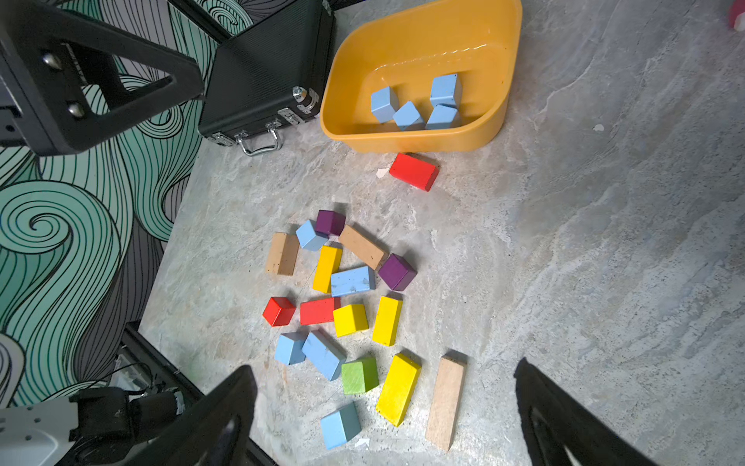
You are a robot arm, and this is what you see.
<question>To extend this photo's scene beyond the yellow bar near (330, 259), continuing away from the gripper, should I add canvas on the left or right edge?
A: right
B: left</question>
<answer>B: left</answer>
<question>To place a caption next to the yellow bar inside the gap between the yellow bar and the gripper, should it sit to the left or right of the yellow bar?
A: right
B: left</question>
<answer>A: right</answer>
